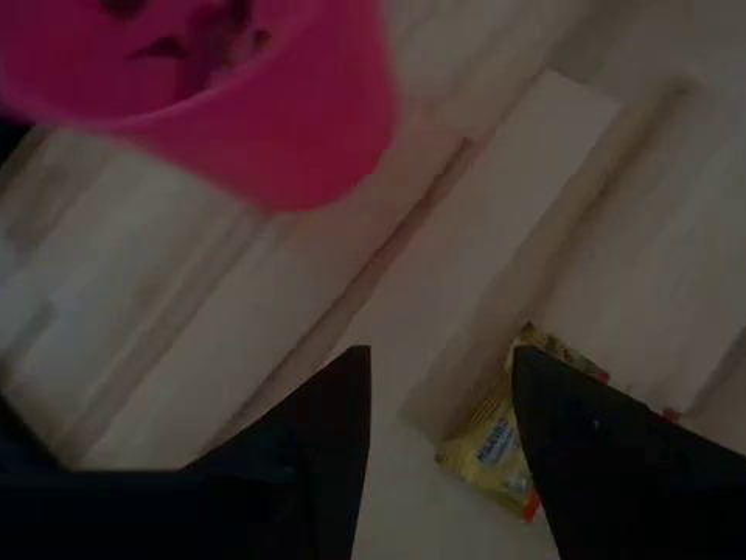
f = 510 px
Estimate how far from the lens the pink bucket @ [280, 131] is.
18.5 centimetres
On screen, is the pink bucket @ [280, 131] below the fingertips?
No
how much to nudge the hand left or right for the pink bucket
Left by 5.4 centimetres
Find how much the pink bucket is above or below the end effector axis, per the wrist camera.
Up by 4.5 centimetres
